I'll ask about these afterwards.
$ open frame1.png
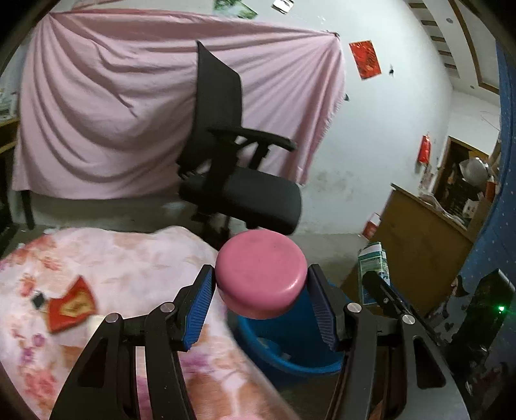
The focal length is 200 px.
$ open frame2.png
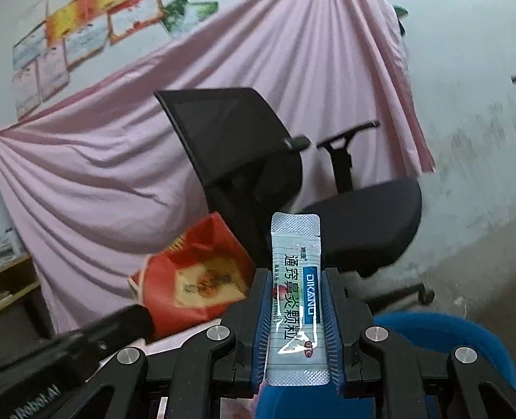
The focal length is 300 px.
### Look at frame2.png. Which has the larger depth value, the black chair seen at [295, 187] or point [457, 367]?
The black chair seen at [295, 187]

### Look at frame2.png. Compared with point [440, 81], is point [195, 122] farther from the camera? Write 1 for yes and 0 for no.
0

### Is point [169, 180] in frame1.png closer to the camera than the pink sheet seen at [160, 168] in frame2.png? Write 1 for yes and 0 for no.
1

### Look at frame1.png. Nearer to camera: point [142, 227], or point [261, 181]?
Point [261, 181]

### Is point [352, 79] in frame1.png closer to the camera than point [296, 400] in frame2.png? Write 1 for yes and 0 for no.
0

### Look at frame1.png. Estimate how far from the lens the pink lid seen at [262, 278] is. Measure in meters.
0.10 meters

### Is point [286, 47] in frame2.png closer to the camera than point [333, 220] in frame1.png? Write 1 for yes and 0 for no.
1

